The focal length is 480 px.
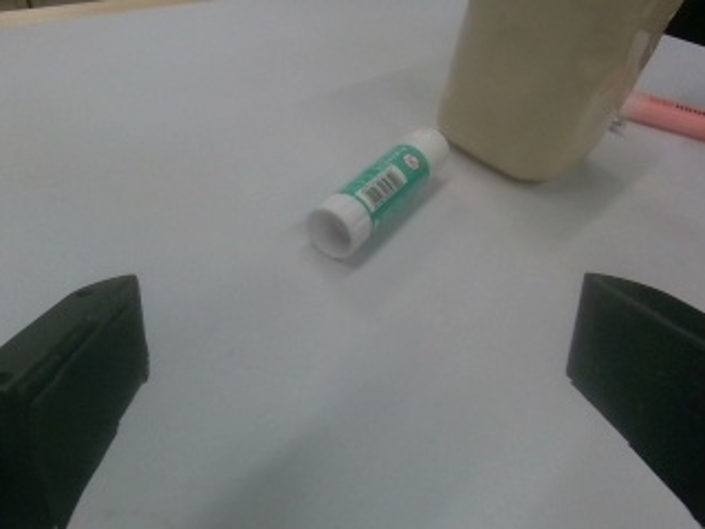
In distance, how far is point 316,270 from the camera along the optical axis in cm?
20.5

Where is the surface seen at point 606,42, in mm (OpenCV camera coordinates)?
(110, -97, 217)

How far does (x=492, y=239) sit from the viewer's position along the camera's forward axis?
23.9 cm

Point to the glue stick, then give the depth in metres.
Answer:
[380, 192], 0.213 metres

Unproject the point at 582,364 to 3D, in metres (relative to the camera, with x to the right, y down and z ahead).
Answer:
(0.043, 0.019, 0.093)

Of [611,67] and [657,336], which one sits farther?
[611,67]

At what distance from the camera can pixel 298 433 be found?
0.499 feet

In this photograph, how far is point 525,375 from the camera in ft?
0.605

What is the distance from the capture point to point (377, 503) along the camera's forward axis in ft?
0.464

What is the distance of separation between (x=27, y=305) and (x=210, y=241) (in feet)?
0.246

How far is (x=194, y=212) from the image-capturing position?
0.219 m

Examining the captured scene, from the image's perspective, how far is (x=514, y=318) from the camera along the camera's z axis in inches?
8.04

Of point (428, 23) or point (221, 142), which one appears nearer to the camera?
point (221, 142)

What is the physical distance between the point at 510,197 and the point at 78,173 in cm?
22.6

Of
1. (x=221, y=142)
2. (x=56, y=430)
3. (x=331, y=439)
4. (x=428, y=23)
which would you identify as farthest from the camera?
(x=428, y=23)

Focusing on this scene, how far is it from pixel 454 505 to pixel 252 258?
120 millimetres

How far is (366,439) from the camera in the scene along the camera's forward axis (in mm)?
155
